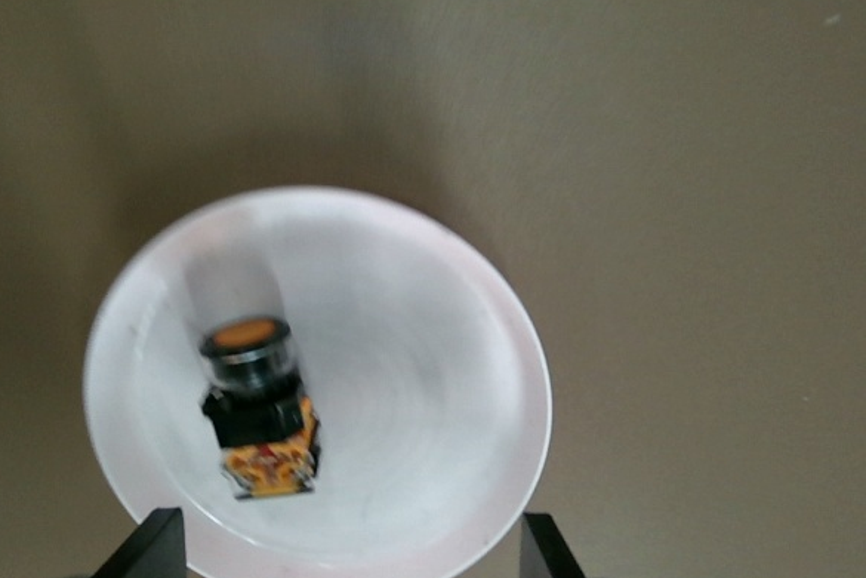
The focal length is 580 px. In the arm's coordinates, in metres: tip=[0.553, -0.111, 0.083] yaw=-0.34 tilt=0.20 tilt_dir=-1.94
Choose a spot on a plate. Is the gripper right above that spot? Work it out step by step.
Plate: pixel (422, 392)
Going straight down, the gripper lands at: (369, 401)
Gap right in the image ≈ 0.022 m
Gap up in the image ≈ 0.004 m
Image right, in the arm's axes = (cos(yaw), sin(yaw)) = (cos(-0.34), sin(-0.34)) = (0.943, -0.333)
Image up, in the arm's axes = (-sin(yaw), cos(yaw)) = (0.333, 0.943)
Move = gap right × image right + gap up × image up = 0.022 × (0.943, -0.333) + 0.004 × (0.333, 0.943) = (0.022, -0.004) m
Goal = tip + move = (0.553, -0.111) + (0.022, -0.004) = (0.575, -0.115) m
Distance to move = √(0.022² + (-0.004)²) = 0.022 m
Lined up (within 0.02 m)? 0.022 ≥ 0.02, so no
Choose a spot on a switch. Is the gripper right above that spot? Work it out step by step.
Switch: pixel (258, 403)
Going straight down, the gripper lands at: (369, 401)
Gap right in the image ≈ -0.039 m
Gap up in the image ≈ 0.014 m
Image right, in the arm's axes = (cos(yaw), sin(yaw)) = (cos(-0.34), sin(-0.34)) = (0.943, -0.333)
Image up, in the arm's axes = (-sin(yaw), cos(yaw)) = (0.333, 0.943)
Move = gap right × image right + gap up × image up = -0.039 × (0.943, -0.333) + 0.014 × (0.333, 0.943) = (-0.032, 0.026) m
Goal = tip + move = (0.553, -0.111) + (-0.032, 0.026) = (0.521, -0.085) m
Distance to move = √((-0.032)² + 0.026²) = 0.041 m
Lined up (within 0.02 m)? 0.041 ≥ 0.02, so no
